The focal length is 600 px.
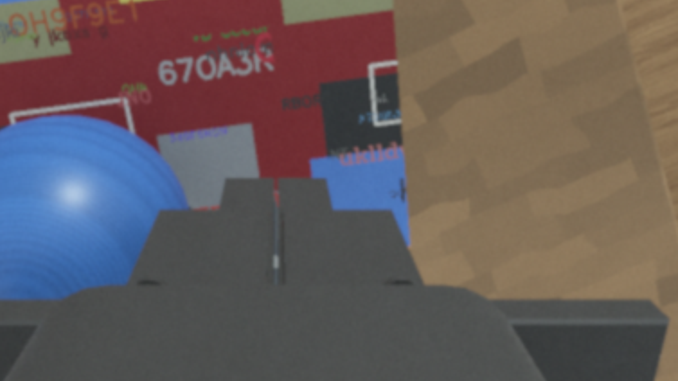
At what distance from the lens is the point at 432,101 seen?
0.183 metres

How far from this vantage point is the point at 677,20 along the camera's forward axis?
81.2 cm

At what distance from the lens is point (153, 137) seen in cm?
15.3

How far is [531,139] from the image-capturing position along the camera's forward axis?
0.629 ft

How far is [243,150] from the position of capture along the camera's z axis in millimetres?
157

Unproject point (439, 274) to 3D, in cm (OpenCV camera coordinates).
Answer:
(3.3, 2.8, 20.6)

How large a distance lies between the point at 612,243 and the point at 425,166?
0.071 meters

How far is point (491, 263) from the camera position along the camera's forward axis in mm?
207

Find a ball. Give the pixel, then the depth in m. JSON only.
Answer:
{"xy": [44, 211], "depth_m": 0.105}

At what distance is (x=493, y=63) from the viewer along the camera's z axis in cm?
18.1

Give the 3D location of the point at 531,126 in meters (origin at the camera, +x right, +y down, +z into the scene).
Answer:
(0.059, -0.020, 0.190)

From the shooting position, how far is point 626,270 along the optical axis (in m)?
0.214

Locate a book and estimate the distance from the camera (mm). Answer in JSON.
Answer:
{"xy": [89, 6], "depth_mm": 138}
